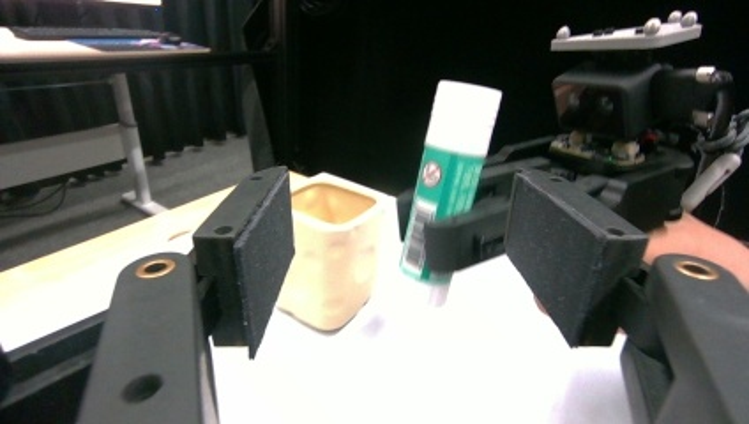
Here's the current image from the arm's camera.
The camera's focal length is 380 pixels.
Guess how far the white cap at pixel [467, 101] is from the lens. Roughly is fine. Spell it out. One hundred fifty-one millimetres
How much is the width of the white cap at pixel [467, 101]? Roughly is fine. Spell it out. Twenty-five millimetres
